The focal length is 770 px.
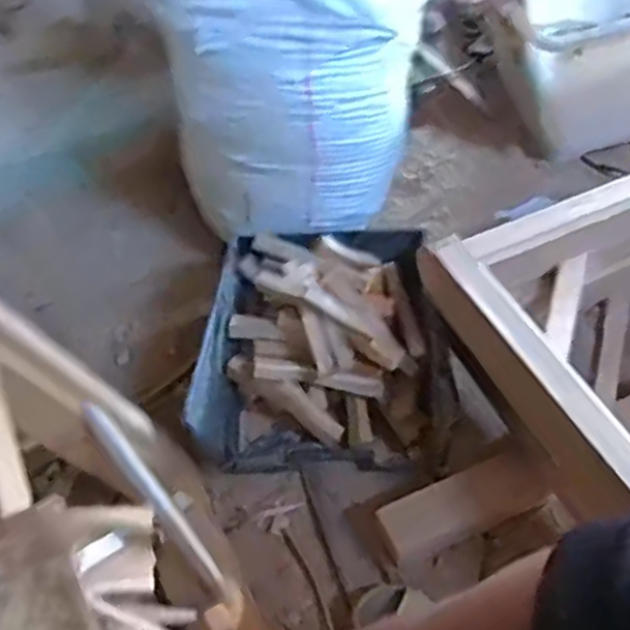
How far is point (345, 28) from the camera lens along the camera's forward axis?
4.080 feet

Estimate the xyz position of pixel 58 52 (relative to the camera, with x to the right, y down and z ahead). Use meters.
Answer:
(-0.642, -0.657, 1.895)

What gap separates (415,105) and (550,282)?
0.673m

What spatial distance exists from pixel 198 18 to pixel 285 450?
0.725 meters

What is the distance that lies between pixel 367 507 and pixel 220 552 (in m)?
0.236

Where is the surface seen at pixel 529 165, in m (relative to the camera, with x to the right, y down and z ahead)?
(0.477, -0.334, 1.710)

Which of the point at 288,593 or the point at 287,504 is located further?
the point at 287,504

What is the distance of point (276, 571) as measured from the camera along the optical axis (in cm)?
118.7

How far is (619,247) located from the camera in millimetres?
1486

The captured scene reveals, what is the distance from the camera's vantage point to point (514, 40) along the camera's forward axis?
1.650 m

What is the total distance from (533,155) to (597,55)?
31.1cm

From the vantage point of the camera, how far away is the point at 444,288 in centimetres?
122.5

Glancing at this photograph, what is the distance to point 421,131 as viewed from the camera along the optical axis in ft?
5.753

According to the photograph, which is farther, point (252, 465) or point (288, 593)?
point (252, 465)

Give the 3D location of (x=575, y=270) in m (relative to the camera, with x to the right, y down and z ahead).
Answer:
(0.439, -0.075, 1.297)

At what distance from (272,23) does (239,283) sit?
0.459 metres

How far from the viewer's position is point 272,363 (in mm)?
1279

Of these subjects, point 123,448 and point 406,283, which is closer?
point 123,448

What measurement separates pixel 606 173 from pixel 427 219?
0.401 meters

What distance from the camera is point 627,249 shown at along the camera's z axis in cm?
148.0

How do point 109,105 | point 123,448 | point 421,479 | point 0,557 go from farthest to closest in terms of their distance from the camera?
point 109,105
point 421,479
point 123,448
point 0,557

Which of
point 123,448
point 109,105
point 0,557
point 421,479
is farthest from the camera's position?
point 109,105

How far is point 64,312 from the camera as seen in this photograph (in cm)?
179.1
